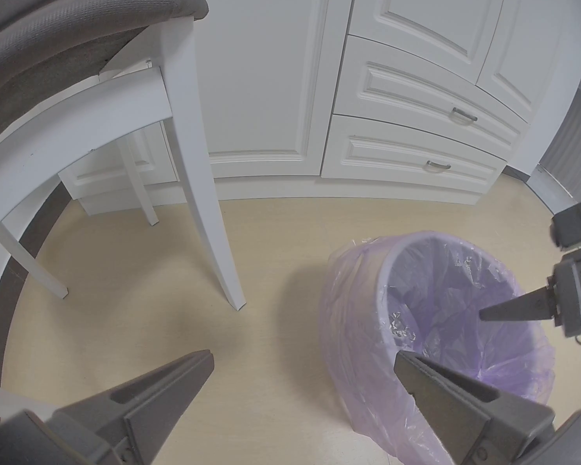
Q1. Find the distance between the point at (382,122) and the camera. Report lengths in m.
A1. ~0.465 m

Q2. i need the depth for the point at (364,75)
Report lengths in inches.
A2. ~14.9 in

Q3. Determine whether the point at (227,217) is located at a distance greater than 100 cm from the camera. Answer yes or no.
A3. No

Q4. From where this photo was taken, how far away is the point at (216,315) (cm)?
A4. ~36.8 cm

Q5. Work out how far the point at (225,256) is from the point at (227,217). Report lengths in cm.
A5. ~32.4 cm

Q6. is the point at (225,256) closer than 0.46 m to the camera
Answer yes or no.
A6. Yes

